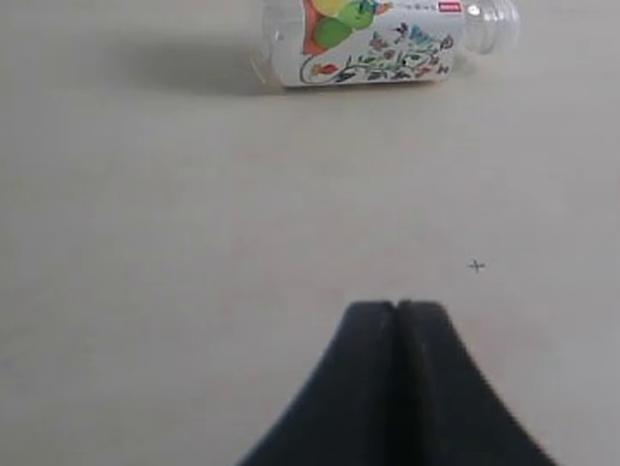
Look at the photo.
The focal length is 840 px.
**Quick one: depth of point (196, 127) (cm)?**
Its depth is about 48.2 centimeters.

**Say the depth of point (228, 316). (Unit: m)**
The depth is 0.383 meters.

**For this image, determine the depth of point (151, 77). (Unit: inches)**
About 20.1 inches.

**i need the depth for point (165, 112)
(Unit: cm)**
It's about 48.9 centimeters away.

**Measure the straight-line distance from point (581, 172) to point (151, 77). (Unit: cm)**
27.0 centimeters or so.

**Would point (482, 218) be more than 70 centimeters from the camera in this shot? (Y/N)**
N

